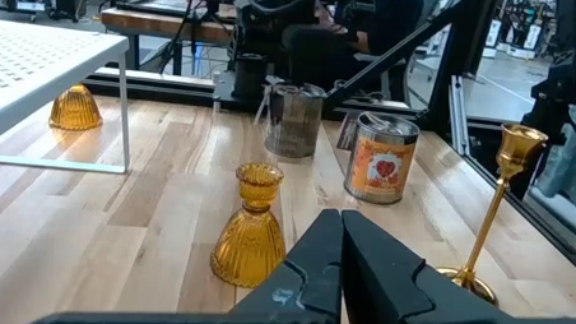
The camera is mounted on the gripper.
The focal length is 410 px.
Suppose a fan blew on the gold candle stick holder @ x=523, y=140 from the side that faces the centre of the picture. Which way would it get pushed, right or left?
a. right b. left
a
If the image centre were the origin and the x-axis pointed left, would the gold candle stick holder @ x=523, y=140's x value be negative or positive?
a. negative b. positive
a
